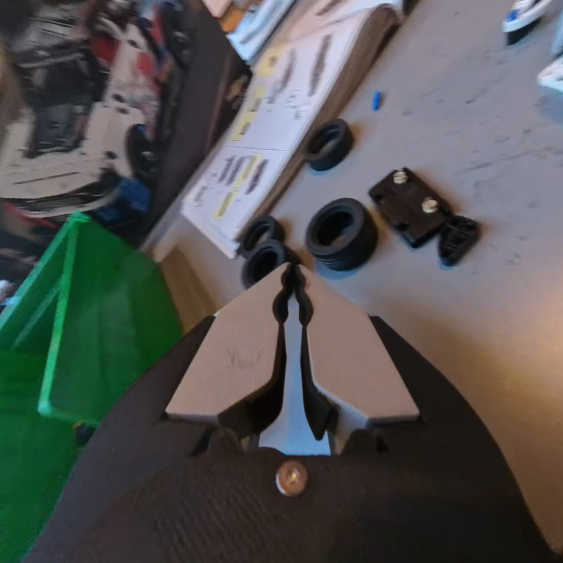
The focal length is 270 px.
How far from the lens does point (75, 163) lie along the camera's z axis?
37.1 cm

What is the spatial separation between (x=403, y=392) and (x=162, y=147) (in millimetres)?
455

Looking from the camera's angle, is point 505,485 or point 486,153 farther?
point 486,153

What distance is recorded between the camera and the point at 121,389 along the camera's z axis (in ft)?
0.495

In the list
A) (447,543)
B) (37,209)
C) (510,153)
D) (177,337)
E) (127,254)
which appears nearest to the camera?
(447,543)

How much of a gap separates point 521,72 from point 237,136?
0.293 meters

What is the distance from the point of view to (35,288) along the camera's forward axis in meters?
0.332

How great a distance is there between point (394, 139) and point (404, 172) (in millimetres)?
45

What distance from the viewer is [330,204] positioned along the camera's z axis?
176 mm

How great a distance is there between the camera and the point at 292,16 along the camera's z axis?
45.5cm

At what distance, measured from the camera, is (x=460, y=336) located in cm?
11.7

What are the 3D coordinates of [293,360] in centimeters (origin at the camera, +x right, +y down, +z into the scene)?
(0.8, 5.2, 17.0)

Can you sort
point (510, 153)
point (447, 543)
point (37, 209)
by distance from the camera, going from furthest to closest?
point (37, 209) > point (510, 153) > point (447, 543)

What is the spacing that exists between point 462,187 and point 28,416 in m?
0.449

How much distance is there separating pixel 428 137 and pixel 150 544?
0.225 m

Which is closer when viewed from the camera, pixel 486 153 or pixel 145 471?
pixel 145 471

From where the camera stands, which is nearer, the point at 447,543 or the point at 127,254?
the point at 447,543

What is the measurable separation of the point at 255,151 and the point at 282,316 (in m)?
0.255

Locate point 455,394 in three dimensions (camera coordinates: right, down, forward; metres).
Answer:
(0.045, 0.030, 0.066)

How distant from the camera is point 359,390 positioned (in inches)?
2.67

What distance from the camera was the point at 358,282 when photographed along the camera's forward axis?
16.4 centimetres

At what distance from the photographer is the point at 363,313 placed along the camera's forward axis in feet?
0.315

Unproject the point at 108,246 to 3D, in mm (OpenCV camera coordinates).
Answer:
(-182, -35, 294)
